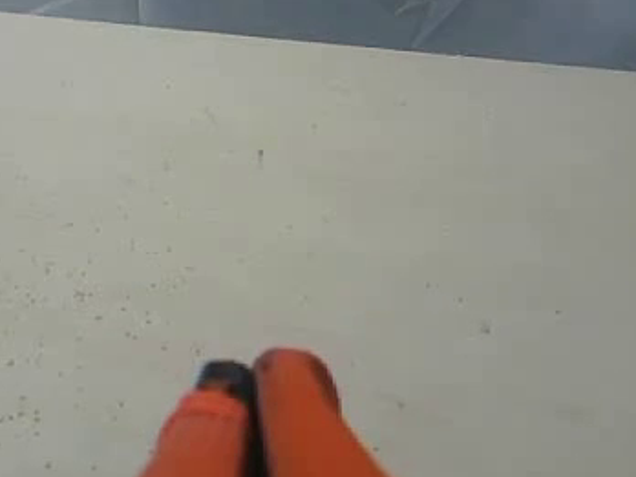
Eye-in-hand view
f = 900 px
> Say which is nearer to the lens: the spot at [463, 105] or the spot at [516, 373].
The spot at [516, 373]
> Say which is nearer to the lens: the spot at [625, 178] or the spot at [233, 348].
The spot at [233, 348]
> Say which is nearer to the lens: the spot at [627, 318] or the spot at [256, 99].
The spot at [627, 318]
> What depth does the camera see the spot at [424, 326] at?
41.7 centimetres
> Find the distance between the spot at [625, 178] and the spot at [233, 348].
27.3 centimetres
